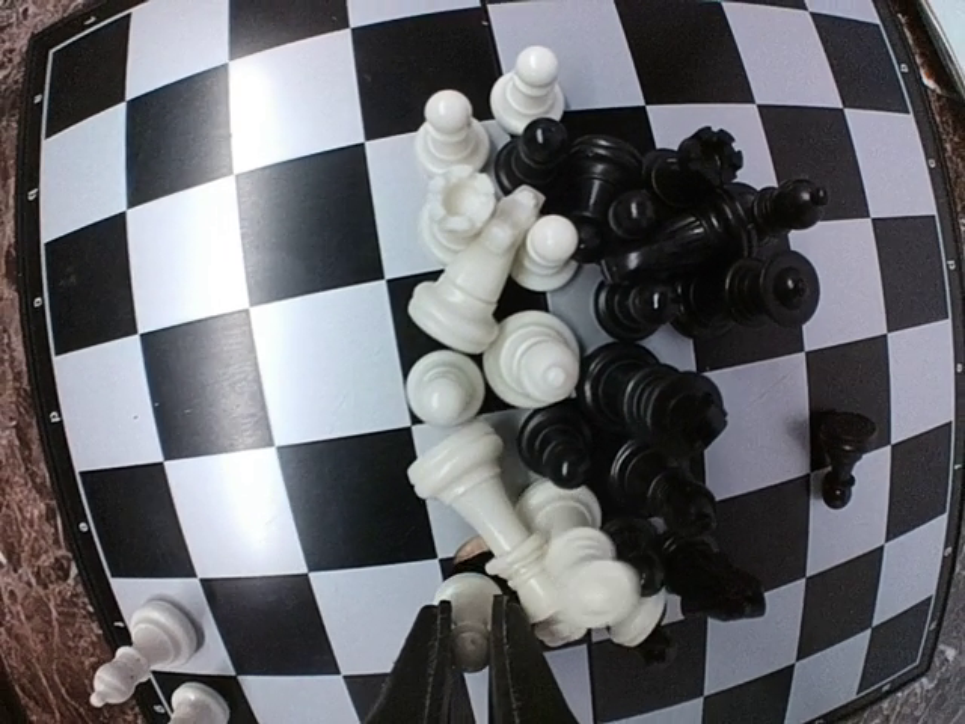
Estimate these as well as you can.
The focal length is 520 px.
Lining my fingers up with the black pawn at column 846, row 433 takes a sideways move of 3.5 inches to the right.
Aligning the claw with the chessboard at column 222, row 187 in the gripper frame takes 2.3 inches to the left and 3.1 inches up.
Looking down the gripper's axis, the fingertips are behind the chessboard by 2.0 inches.
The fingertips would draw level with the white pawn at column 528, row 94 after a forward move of 1.6 inches.
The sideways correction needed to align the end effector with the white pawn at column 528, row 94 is 0.4 inches to the right.
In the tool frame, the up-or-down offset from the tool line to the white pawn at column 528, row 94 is 3.7 inches up.
